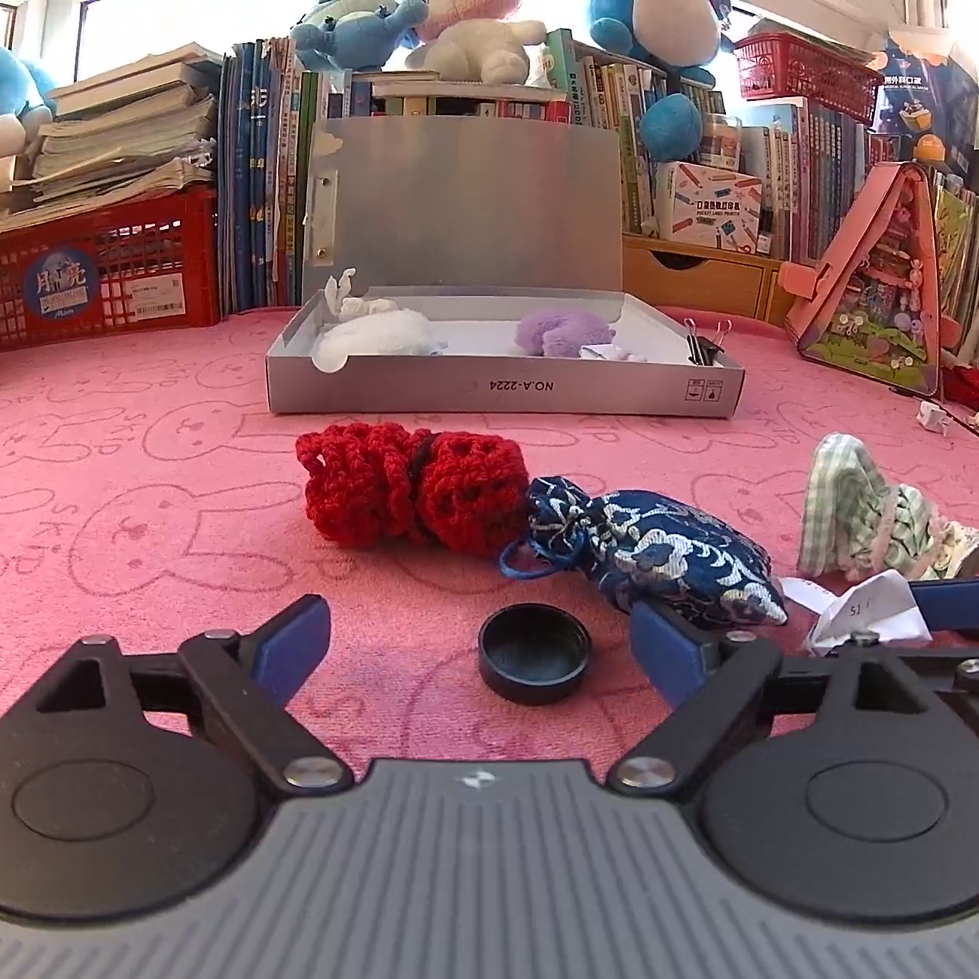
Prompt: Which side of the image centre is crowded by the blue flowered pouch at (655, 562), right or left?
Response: Right.

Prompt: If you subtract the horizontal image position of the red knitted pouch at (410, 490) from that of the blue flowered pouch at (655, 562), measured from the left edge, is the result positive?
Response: Yes.

